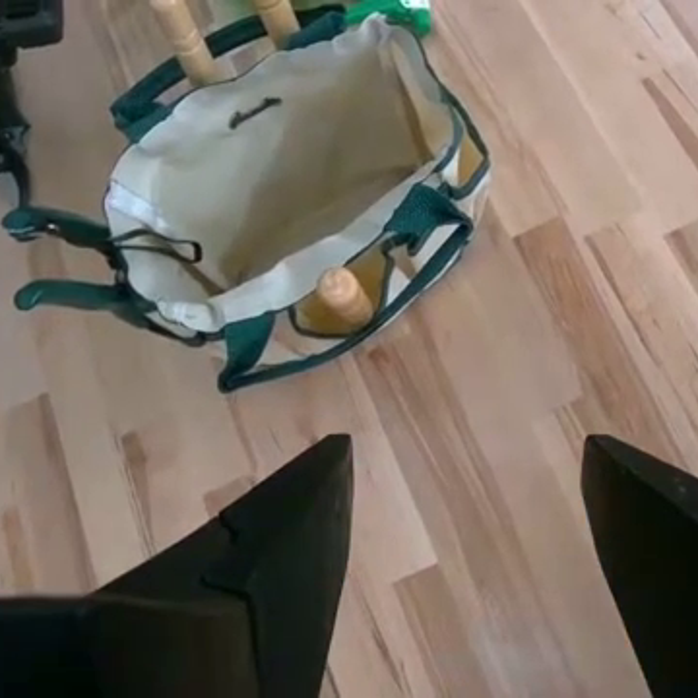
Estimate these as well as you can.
up/down move to align with the gardening bag located at <272, 185> (tool frame):
Up by 1.3 cm.
the gardening bag located at <272, 185> forward offset from the jaw tips along the approach axis:
32.5 cm.
the gardening bag located at <272, 185> L/R of the fingertips:
Left.
